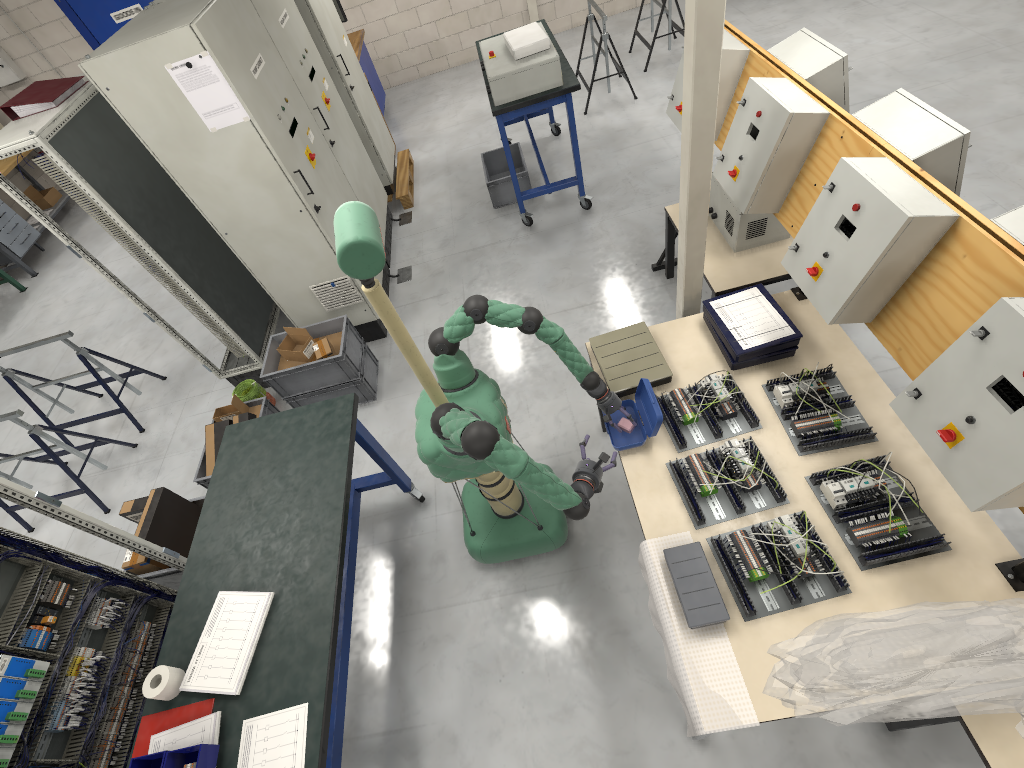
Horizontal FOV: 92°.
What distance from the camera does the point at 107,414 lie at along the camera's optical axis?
3737mm

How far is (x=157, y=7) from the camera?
8.913 ft

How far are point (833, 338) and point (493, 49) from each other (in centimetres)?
317.3

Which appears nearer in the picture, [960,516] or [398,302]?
[960,516]

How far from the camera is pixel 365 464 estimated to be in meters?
3.144

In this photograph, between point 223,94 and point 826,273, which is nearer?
point 826,273

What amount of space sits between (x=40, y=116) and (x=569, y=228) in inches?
128.84

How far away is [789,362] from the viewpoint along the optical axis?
201.8cm

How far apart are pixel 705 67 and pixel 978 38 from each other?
194.52 inches

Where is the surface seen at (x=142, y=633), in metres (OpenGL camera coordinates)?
(-1.503, -1.015, -2.012)

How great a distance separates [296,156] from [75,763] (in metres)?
2.933

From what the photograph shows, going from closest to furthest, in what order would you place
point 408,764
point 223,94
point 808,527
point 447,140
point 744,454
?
1. point 808,527
2. point 744,454
3. point 408,764
4. point 223,94
5. point 447,140

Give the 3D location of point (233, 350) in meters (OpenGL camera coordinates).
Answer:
(-1.979, 0.238, -3.515)

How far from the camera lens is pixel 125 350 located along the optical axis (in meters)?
4.585

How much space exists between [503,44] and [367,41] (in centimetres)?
399.9

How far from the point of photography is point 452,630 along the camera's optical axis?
2.414 meters

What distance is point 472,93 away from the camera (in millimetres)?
6243

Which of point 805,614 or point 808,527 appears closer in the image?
point 805,614

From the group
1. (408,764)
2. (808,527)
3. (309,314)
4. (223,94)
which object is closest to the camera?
(808,527)

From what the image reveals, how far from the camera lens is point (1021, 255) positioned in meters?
1.202

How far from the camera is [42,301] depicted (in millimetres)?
5590

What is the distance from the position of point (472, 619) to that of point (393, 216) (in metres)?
3.869

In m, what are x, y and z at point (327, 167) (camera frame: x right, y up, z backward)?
(-1.257, 1.475, -3.369)
